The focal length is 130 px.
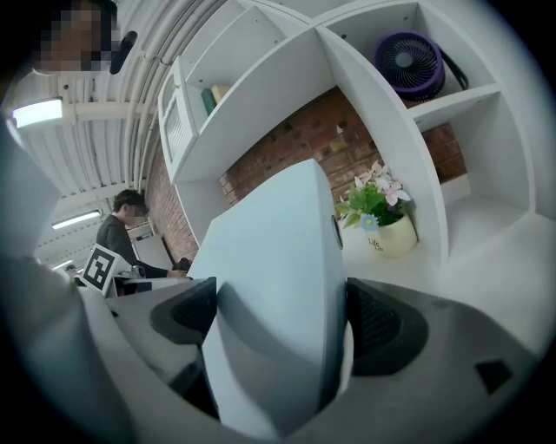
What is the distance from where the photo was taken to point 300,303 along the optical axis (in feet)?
0.20

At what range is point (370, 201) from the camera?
23.2cm

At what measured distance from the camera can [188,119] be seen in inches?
12.27

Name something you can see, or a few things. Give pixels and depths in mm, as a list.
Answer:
- panel (278, 260): 84 mm

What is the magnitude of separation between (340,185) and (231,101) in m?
0.45

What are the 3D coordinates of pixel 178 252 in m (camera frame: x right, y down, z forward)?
(-1.609, 0.562, 1.775)

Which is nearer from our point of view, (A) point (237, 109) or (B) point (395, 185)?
(B) point (395, 185)

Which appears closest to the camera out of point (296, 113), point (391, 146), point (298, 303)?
point (298, 303)

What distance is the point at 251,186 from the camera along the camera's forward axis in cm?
68.7

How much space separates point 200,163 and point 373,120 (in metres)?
0.60

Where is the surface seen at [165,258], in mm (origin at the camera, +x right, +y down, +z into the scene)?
(-2185, 793, 2010)

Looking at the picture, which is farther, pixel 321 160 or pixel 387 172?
pixel 321 160

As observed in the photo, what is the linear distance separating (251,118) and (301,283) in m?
0.48

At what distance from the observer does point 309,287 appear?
6.3 cm

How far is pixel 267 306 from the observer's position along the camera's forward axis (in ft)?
0.23

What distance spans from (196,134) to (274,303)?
1.556 feet

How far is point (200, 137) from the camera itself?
33.9 centimetres

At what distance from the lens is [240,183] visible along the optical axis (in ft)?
2.37
